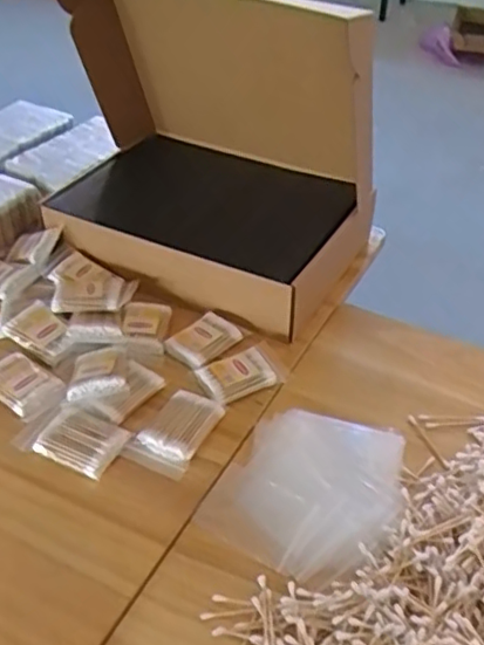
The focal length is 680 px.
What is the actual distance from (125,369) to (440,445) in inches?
12.97

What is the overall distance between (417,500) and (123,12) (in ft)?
2.18

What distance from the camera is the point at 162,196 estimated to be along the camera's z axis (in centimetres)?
90.2

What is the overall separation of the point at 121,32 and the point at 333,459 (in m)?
0.60

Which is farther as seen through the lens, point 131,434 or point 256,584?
point 131,434

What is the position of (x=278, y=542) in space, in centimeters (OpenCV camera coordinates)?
(3.1, 18.8, 58.0)

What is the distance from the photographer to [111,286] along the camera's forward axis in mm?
818

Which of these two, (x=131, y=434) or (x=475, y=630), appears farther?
(x=131, y=434)

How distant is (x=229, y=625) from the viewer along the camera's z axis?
1.737 ft

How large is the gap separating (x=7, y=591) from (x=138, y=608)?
0.11 metres

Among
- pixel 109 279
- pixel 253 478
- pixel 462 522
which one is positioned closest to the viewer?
pixel 462 522

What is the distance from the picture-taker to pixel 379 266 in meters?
1.79

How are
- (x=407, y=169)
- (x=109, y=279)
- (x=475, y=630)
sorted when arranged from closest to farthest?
(x=475, y=630) → (x=109, y=279) → (x=407, y=169)

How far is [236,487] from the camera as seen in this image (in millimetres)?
626

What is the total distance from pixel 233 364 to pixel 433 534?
0.898ft

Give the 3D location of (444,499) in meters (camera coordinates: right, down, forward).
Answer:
(0.177, 0.155, 0.589)

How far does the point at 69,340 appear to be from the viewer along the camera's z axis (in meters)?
0.75

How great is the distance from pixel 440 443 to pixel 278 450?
6.47 inches

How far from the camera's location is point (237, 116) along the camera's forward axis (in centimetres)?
95.4

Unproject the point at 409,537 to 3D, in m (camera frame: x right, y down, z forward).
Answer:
(0.138, 0.177, 0.554)

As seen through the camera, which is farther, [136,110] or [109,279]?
[136,110]

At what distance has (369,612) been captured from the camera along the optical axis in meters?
0.50

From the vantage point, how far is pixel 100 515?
0.61m
